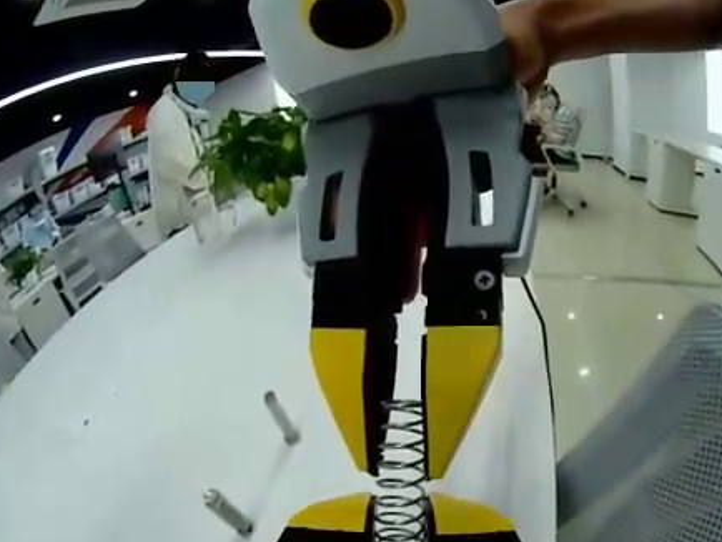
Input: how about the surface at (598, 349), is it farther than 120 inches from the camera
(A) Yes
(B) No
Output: B
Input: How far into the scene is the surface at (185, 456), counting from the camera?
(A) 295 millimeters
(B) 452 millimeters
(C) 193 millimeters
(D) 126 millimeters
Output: A
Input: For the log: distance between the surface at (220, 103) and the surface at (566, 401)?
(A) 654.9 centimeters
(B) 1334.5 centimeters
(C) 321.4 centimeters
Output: A
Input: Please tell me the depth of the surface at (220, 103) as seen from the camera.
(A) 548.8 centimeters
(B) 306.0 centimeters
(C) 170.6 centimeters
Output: A
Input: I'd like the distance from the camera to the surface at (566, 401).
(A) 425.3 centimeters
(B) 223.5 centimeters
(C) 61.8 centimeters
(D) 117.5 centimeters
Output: D
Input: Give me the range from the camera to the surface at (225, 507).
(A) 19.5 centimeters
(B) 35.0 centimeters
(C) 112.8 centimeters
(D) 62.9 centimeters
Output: A
